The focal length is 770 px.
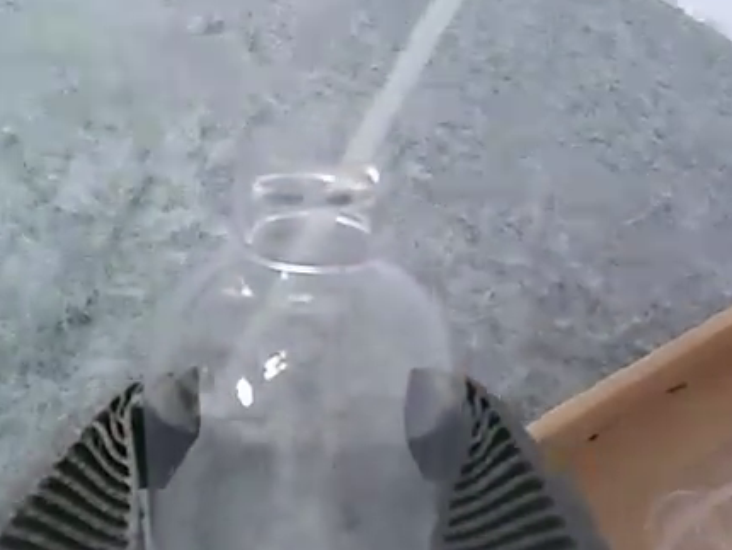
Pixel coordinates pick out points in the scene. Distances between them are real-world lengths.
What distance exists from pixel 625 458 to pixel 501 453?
7.26 inches

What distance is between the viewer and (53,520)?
9.0 cm

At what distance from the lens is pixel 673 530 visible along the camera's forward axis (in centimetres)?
26.5

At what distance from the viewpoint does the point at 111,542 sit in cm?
9.0

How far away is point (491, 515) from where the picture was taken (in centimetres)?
9.9

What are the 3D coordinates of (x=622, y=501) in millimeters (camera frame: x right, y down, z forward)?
(85, 75, 265)

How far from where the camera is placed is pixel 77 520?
0.300ft

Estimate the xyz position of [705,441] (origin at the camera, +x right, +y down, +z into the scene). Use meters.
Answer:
(0.122, 0.060, 0.286)

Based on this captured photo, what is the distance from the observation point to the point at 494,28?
395 millimetres

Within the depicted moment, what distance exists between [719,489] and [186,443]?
0.732 ft

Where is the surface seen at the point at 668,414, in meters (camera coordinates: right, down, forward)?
(0.110, 0.051, 0.288)

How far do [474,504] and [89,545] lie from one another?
4.7cm

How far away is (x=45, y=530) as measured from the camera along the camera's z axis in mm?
89

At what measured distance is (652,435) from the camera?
282mm

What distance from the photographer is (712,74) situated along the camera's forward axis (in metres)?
0.410
